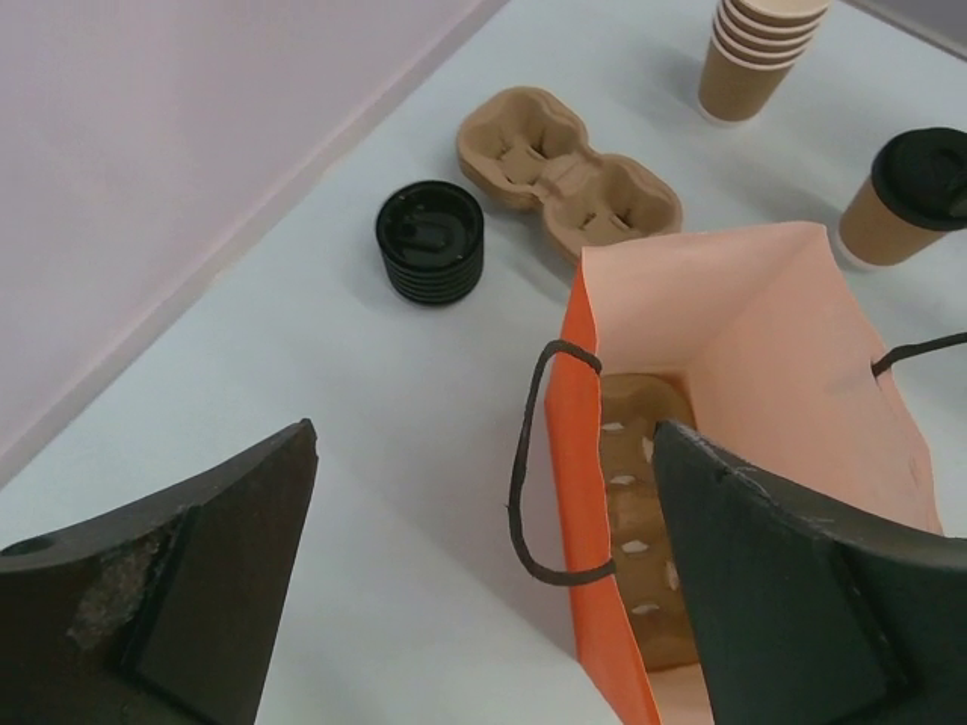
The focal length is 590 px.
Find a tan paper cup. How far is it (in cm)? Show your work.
Position in the image: (736, 86)
Edge pixels: (703, 74), (771, 95)
Size in pixels = √((771 − 703)² + (95 − 74)²) = 71 px
Actual size ≈ 6.6 cm
Distance = focal length × actual size / size in pixels = 590 × 6.6 / 71 = 54.8 cm
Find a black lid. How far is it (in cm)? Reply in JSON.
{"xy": [917, 174], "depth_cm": 43.6}
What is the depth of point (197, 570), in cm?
8.9
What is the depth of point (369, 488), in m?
0.492
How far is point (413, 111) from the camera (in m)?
0.615
